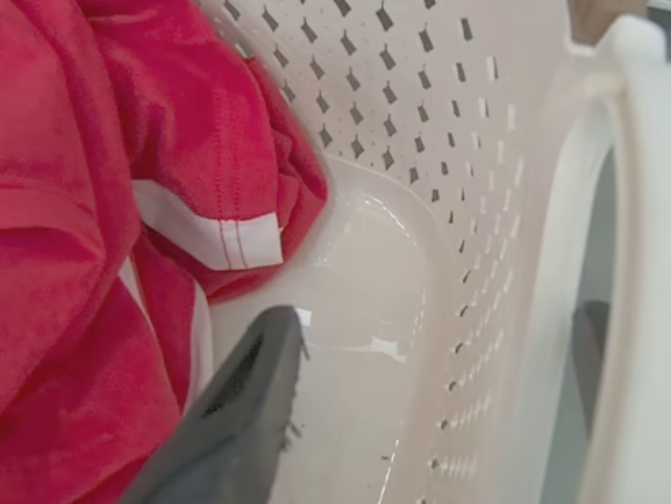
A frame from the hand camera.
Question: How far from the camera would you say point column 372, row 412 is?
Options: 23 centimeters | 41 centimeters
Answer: 23 centimeters

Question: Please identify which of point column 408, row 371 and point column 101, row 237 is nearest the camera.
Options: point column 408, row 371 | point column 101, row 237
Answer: point column 101, row 237

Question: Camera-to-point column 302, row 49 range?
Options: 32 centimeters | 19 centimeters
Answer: 19 centimeters

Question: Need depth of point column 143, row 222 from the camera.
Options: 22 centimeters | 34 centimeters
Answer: 22 centimeters

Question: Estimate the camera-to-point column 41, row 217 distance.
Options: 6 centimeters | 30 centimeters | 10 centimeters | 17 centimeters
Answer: 17 centimeters

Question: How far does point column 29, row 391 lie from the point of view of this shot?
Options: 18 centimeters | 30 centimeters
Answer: 18 centimeters

